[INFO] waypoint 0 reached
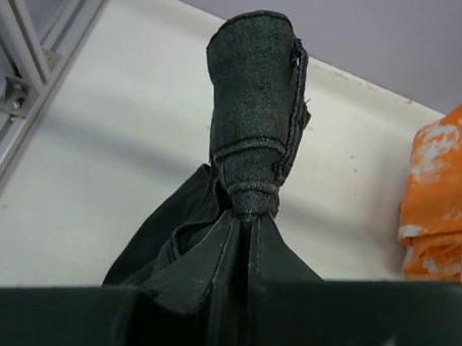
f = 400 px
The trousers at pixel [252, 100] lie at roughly 6.4 inches from the camera.
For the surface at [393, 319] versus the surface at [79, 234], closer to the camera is the surface at [393, 319].
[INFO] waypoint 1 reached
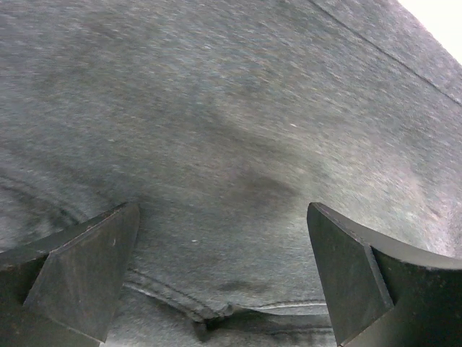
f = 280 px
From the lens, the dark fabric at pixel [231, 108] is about 5.6 inches away.
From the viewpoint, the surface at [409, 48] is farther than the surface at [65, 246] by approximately 2.6 inches.
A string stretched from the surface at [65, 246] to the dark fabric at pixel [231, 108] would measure 3.7 inches.
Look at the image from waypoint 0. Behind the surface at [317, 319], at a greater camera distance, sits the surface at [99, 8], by 26.8 inches.
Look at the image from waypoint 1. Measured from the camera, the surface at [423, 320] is 2.5 inches away.
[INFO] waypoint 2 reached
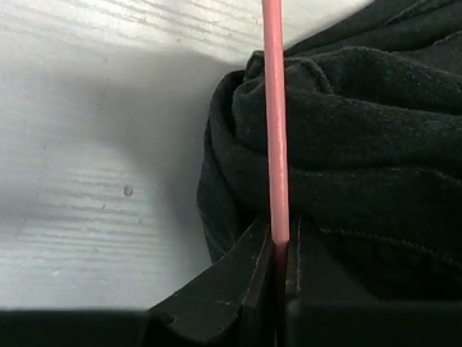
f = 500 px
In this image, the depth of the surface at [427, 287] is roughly 5.1 inches.
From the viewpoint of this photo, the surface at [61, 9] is 6.9 inches away.
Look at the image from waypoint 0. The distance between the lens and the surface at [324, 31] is 28.9 inches.
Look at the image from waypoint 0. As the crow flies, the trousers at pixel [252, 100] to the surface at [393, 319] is 5.4 inches.
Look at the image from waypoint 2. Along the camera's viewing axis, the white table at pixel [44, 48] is 6.9 inches out.
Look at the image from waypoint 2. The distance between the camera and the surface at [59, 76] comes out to 7.1 inches.
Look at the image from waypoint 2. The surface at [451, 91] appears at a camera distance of 6.2 inches.
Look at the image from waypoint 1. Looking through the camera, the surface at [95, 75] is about 4.9 inches away.
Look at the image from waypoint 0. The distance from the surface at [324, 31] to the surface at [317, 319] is 30.4 inches.
